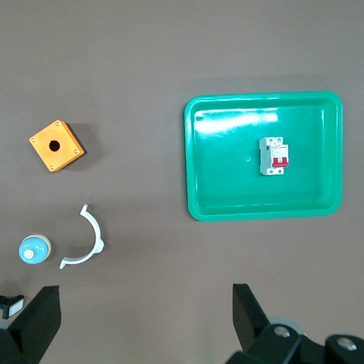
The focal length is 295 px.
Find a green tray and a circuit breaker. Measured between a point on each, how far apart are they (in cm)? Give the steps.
Green tray: pixel (263, 97), depth ≈ 60.9 cm
Circuit breaker: pixel (273, 156), depth ≈ 57.6 cm
Offset in the image plane ≈ 12.7 cm
Depth offset = 60.9 - 57.6 = 3.3 cm
Straight-line distance = √(offset in the image plane² + depth offset²) = √(12.7² + 3.3²) = 13.1 cm
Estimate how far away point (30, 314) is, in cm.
11.9
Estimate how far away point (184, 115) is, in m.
0.609
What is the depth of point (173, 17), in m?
0.613
